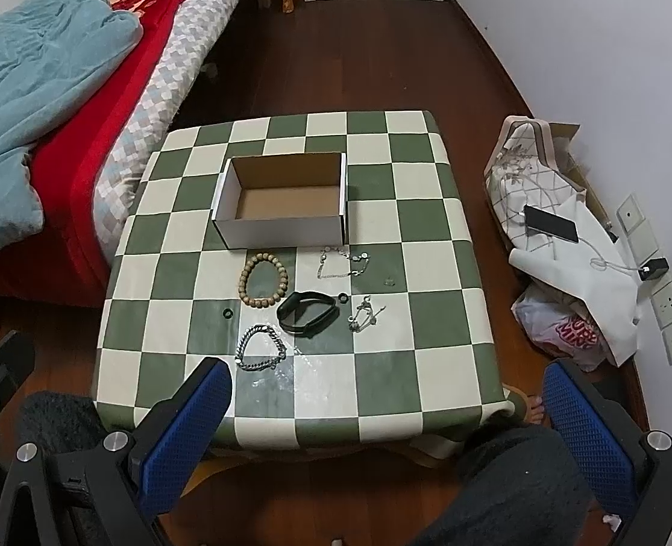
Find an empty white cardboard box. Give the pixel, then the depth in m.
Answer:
[282, 205], 0.572 m

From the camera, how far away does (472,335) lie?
1.497 ft

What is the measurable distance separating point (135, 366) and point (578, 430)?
0.525 metres

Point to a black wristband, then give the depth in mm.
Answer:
[307,312], 487 mm

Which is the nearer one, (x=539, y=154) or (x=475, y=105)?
(x=539, y=154)

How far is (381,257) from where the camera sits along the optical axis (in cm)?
51.9

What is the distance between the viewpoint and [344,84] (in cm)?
144.4

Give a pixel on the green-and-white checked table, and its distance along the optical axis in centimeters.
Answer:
(420, 326), 46.7 centimeters

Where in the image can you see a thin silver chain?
[342, 263]

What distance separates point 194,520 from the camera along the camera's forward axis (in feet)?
2.318

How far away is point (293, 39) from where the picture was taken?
169.0 centimetres

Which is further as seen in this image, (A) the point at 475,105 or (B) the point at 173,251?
(A) the point at 475,105

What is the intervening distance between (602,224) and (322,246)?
0.784 m

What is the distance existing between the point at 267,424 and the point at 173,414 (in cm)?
37.2

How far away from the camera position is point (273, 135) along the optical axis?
2.156 feet

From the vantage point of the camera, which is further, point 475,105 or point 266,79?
point 266,79

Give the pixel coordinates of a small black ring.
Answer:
[229,314]

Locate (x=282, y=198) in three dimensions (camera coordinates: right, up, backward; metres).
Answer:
(-0.086, 0.117, -0.579)

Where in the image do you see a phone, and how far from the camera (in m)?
(551, 223), 0.805 m

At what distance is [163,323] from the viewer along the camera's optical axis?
489 millimetres

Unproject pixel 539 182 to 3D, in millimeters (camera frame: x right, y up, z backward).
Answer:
(547, 244, -881)

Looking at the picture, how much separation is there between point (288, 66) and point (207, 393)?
176.1 centimetres

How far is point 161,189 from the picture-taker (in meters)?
0.611
